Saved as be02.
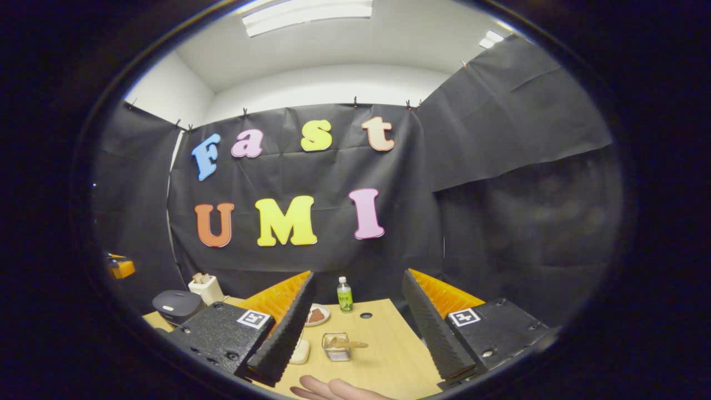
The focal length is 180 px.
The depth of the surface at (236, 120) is 37.6 inches.
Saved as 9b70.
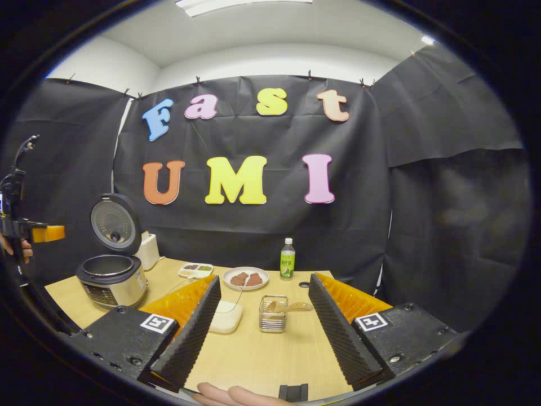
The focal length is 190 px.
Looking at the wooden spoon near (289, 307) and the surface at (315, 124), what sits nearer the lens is the wooden spoon near (289, 307).
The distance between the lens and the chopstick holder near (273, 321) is 15.6 inches.
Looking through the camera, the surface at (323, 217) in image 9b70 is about 38.6 inches away.
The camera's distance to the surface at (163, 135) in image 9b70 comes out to 38.4 inches.
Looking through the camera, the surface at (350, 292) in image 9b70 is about 4.0 inches away.
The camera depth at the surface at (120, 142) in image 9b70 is 36.3 inches.
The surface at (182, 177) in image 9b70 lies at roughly 38.8 inches from the camera.
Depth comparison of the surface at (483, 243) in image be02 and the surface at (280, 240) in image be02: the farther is the surface at (280, 240) in image be02.
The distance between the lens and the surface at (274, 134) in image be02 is 39.1 inches.
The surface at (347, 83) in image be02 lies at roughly 51.4 inches from the camera.
